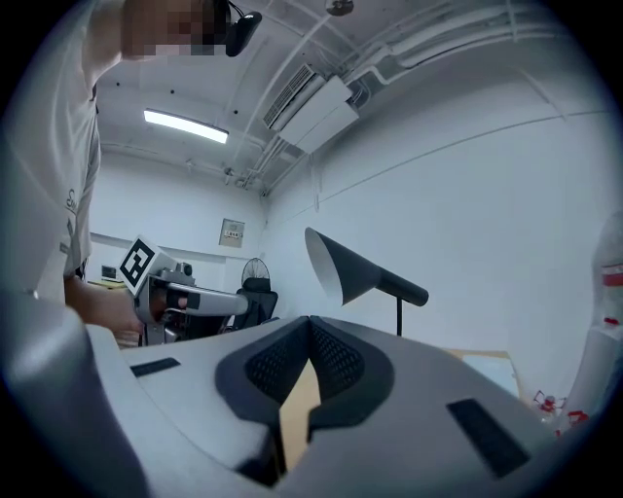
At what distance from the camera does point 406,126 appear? About 3.3 feet.
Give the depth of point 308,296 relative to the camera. 5.6 feet.
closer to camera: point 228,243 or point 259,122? The nearer one is point 259,122.
